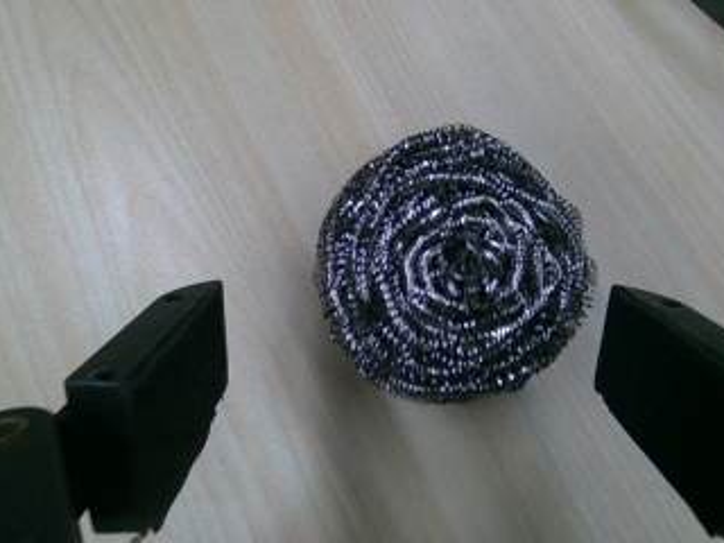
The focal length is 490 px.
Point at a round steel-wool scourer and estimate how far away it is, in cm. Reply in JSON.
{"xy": [455, 268], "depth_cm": 9.6}
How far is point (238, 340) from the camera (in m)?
0.136
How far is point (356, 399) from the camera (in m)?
0.134
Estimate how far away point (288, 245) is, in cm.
13.9
